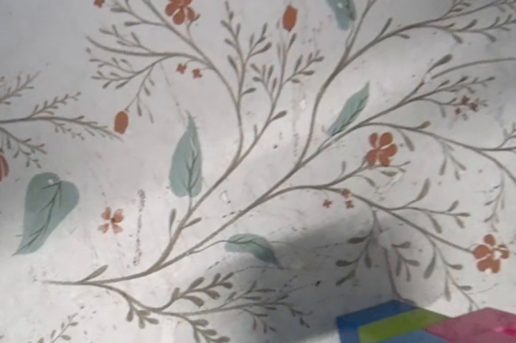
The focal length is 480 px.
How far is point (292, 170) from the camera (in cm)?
21.3
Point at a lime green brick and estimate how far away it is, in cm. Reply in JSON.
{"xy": [410, 321], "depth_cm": 19.7}
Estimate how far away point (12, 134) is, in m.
0.188
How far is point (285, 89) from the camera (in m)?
0.210
